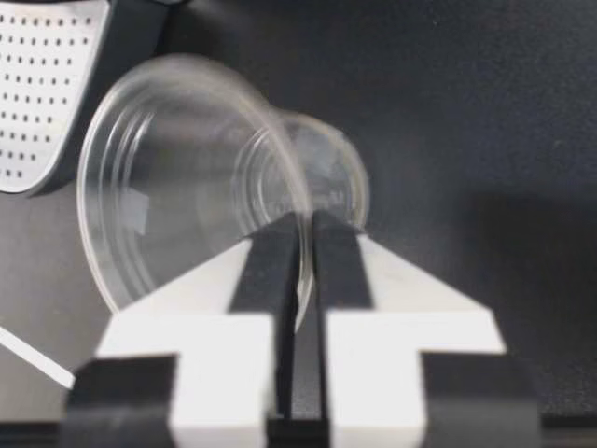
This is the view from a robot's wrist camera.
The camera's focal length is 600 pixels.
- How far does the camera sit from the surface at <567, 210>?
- about 184 millimeters
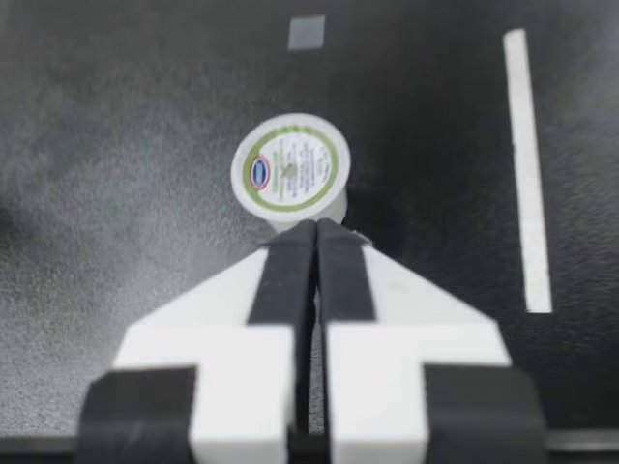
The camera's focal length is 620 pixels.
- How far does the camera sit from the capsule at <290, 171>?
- about 254 millimeters
